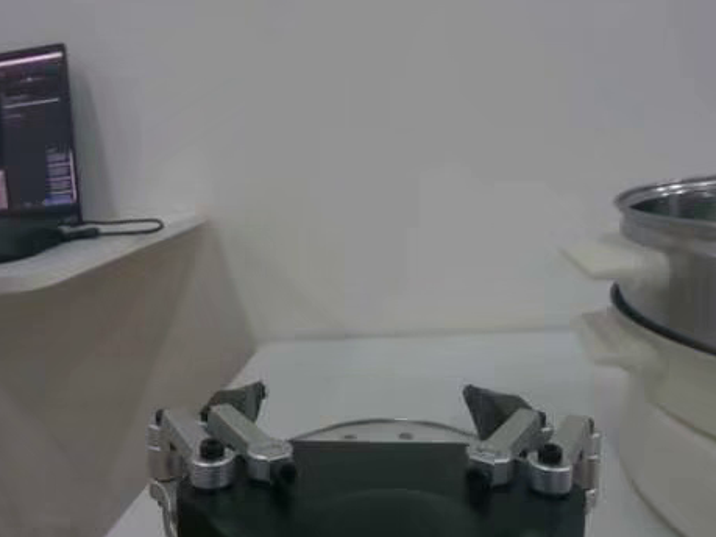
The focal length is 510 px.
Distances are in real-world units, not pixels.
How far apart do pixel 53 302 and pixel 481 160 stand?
2.379 ft

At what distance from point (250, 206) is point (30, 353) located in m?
0.50

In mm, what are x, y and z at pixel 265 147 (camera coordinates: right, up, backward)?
(-132, 172, -729)

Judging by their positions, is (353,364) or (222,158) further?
(222,158)

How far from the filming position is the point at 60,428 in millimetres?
916

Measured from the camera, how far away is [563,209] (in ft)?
2.24

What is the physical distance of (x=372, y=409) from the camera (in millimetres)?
570

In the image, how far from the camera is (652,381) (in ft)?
1.12

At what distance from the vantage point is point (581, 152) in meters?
0.66

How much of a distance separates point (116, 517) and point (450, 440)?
30.50 inches

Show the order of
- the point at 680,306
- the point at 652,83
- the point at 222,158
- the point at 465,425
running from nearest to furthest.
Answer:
the point at 680,306, the point at 465,425, the point at 652,83, the point at 222,158

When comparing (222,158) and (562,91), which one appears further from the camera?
(222,158)

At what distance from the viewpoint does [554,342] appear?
66.7 centimetres

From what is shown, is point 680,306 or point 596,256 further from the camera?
point 596,256

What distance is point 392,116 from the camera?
0.69m

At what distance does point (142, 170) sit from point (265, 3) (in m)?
0.30

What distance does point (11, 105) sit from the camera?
2.416 feet

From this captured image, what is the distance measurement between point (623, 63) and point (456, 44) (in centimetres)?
20.5

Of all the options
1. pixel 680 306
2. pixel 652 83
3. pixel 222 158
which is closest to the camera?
pixel 680 306

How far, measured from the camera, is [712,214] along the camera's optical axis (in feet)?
1.48

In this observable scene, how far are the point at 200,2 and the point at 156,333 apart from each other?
0.50m

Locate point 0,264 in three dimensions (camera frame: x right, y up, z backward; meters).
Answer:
(-0.351, 0.004, -0.493)

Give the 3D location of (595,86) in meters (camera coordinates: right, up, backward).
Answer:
(0.296, 0.227, -0.644)
